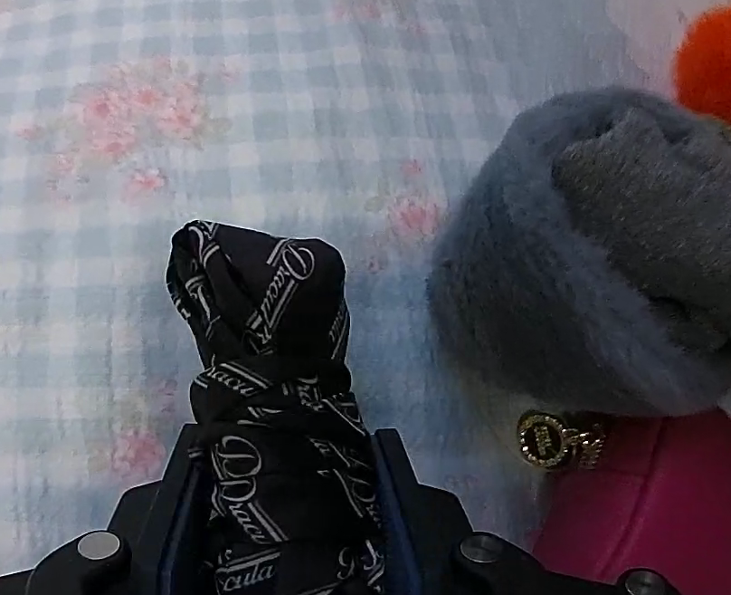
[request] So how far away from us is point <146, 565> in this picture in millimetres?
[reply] 68 mm
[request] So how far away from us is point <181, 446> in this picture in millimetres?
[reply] 94 mm
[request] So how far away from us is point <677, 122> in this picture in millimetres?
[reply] 88 mm
